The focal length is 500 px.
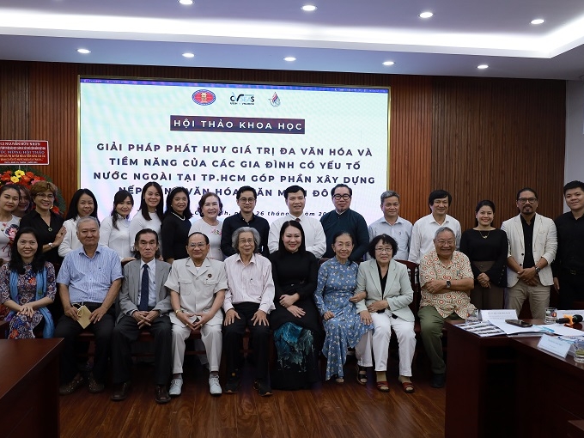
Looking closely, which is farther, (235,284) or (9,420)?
(235,284)

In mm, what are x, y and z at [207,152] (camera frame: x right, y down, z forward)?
(-974, -766, 5780)

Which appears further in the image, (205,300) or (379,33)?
(379,33)

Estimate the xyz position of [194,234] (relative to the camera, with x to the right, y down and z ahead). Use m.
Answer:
(-0.75, 0.12, 3.88)

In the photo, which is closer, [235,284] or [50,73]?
[235,284]

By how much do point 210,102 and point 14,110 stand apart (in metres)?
2.17

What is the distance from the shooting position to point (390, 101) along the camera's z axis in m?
6.06

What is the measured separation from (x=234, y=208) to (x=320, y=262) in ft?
6.13

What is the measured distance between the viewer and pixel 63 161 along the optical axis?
561cm

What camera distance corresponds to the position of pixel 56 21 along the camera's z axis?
467 cm

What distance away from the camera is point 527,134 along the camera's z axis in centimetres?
632

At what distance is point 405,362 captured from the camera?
154 inches

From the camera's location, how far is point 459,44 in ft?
17.0

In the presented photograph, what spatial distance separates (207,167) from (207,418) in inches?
126

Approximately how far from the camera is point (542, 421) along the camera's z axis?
2.53 meters

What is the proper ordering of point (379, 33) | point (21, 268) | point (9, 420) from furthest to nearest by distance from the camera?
point (379, 33), point (21, 268), point (9, 420)

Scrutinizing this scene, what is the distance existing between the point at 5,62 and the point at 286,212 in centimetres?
355

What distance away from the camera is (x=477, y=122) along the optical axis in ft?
20.5

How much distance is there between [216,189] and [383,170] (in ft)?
6.59

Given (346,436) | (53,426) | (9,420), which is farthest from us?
(346,436)

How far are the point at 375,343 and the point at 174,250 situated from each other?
1.87 metres

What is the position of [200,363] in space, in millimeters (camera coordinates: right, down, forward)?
(-787, 1244, 4318)

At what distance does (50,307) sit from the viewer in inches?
153
